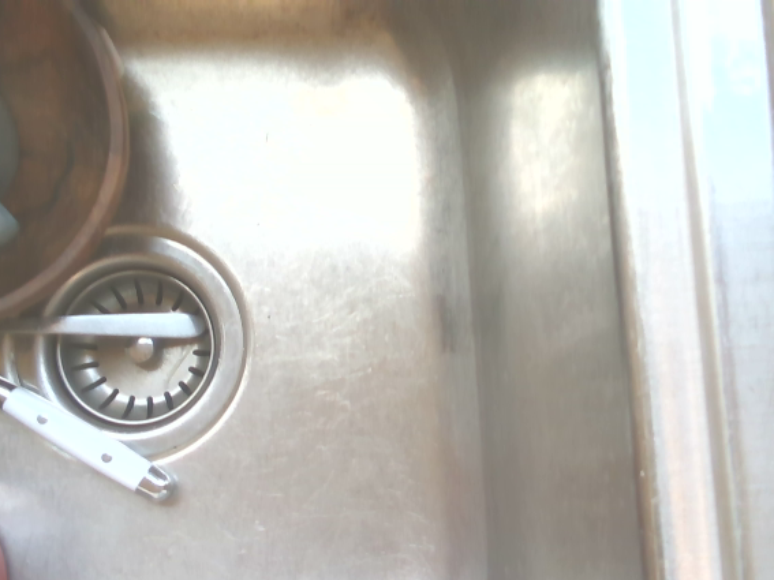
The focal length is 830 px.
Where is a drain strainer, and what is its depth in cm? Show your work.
Pixel: (141, 381)
Edge pixels: (58, 348), (213, 348)
Size in the image = 213 − 58 = 155 px
Real size ≈ 7.7 cm
Distance = focal length × real size / size in the image = 830 × 7.7 / 155 = 41.2 cm
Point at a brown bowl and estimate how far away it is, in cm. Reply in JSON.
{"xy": [41, 51], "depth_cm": 39.5}
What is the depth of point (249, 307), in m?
0.41
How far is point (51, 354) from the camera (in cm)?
41.0
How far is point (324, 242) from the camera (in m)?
0.42
